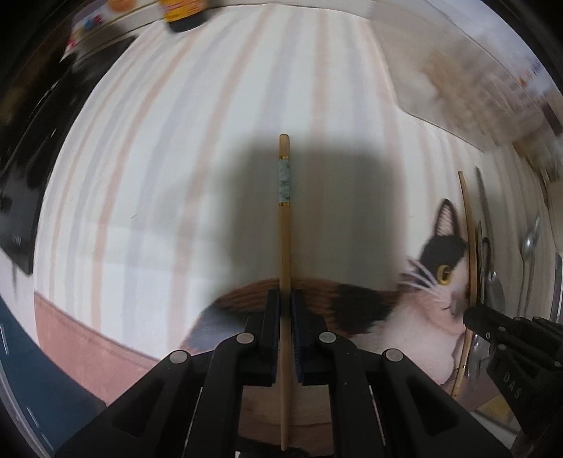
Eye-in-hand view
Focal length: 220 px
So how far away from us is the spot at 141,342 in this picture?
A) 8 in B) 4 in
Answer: B) 4 in
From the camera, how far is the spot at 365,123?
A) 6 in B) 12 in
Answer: A) 6 in
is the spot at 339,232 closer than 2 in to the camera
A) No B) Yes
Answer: A) No
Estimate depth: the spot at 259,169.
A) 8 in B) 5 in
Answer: B) 5 in
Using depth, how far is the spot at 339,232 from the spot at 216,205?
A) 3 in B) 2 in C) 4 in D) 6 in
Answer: A) 3 in
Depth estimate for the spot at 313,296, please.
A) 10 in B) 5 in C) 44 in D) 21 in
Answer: B) 5 in
